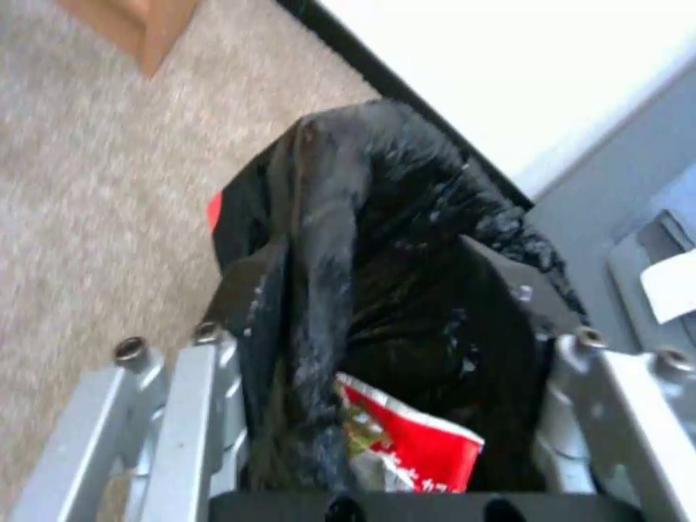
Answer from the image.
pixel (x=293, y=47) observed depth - 67.4 cm.
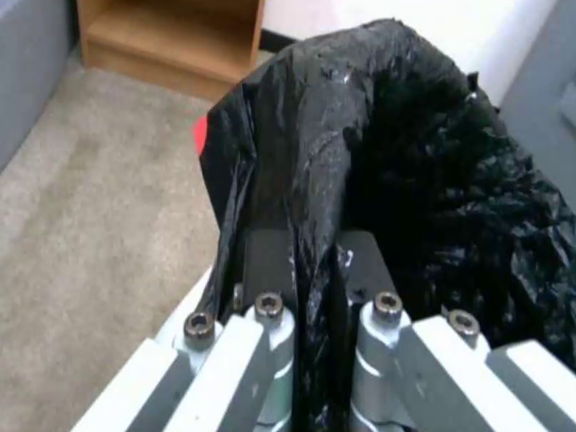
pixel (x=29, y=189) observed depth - 56.4 cm.
